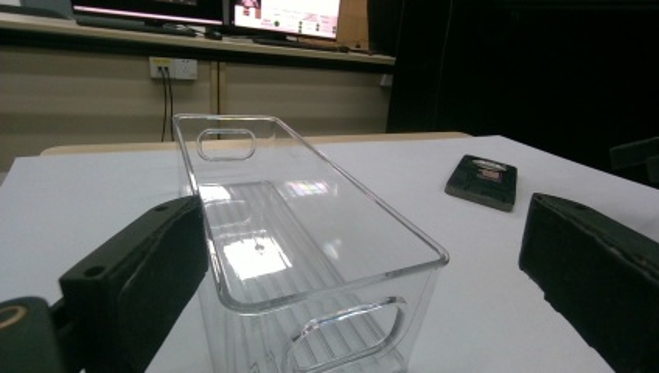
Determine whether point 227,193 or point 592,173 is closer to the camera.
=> It's point 227,193.
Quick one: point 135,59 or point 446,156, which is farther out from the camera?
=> Point 135,59.
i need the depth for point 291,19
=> It's roughly 1.823 m from the lens.
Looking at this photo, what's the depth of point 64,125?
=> Estimated at 1.233 m.
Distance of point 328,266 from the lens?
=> I'd estimate 0.254 m.
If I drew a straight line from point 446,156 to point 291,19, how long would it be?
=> Around 1.590 m.
